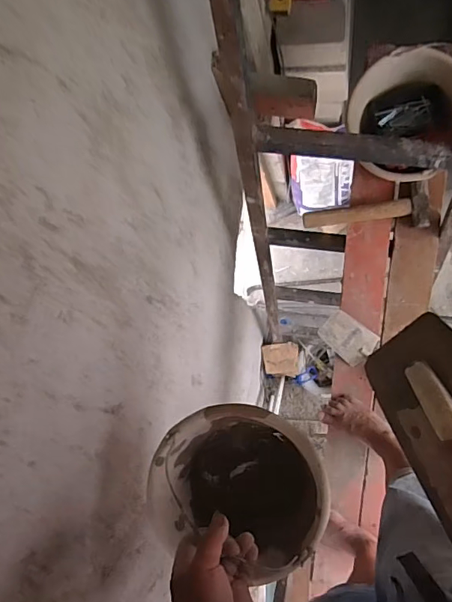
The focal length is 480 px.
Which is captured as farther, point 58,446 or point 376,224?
point 376,224

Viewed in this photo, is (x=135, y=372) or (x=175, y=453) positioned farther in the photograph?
(x=135, y=372)

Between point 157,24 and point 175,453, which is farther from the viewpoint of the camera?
point 157,24

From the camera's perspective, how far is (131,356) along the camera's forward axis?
30.63 inches

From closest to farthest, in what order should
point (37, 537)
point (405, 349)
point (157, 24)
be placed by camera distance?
point (37, 537)
point (405, 349)
point (157, 24)

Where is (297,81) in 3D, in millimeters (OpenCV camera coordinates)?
(193, -538, 1305)

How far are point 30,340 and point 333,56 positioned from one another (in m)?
1.317

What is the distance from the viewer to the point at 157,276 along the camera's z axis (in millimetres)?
880

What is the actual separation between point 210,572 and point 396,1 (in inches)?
104.84

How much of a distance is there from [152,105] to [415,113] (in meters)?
0.558

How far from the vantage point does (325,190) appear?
202.7cm

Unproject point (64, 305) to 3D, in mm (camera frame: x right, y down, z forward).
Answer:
(-183, 13, 602)

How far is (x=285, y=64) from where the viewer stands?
60.50 inches

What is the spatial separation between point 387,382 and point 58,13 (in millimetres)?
578

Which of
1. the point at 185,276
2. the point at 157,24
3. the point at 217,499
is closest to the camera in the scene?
the point at 217,499

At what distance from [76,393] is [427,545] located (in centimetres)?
50.3

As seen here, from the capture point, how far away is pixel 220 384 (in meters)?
1.383

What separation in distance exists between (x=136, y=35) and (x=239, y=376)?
1100mm

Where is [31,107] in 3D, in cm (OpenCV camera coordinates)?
(-18.3, -18.1, 54.4)

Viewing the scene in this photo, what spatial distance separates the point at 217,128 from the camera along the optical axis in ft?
3.803

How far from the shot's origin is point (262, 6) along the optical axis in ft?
4.408

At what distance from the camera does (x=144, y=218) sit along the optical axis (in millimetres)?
815

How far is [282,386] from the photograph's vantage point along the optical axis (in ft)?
7.116
